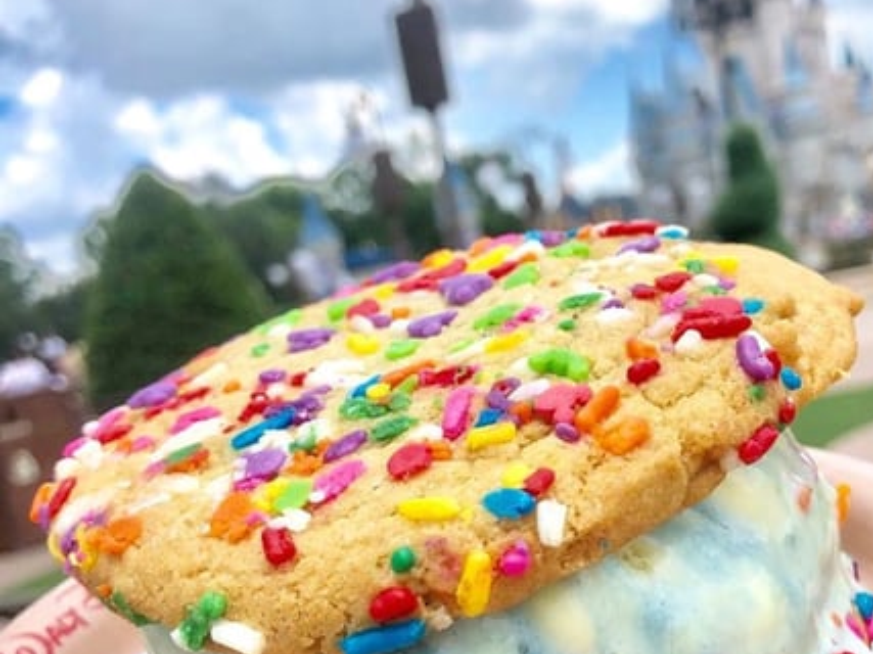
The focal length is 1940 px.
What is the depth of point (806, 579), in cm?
24.4
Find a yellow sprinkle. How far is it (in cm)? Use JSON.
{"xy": [475, 583], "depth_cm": 20.9}
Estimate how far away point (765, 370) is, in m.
0.227
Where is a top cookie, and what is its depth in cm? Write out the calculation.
Pixel: (438, 436)
Edge pixels: (64, 558), (855, 301)
Span in the image = sqrt((855 - 64)^2 + (558 - 301)^2) = 832 px
Real span: about 9.9 cm
Distance from the camera = focal length * real span / span in the image = 1940 * 9.9 / 832 = 23.1 cm
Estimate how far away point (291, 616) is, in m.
0.213
